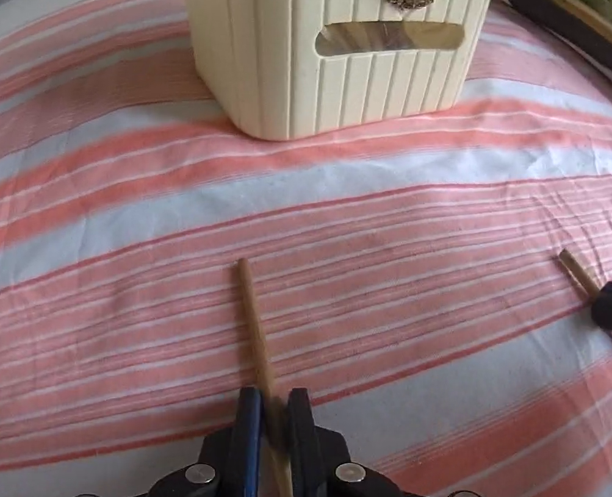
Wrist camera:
Between pixel (x=490, y=153) and the cream utensil holder at (x=335, y=24), the one lying at greater depth is pixel (x=490, y=153).
The camera is separated from the wooden chopstick at (x=251, y=320) by one hundred thirty-four millimetres.
Judging by eye, pixel (x=330, y=268) is one hundred fifty millimetres from the camera.
Of pixel (x=493, y=62) and pixel (x=86, y=357), the one farther from the camera is pixel (x=493, y=62).
The image puts pixel (x=372, y=123) at a depth of two hundred ten millimetres.
The estimated distance from the wooden chopstick at (x=251, y=320) to the cream utensil holder at (x=335, y=24) is one hundred thirty-two millimetres.
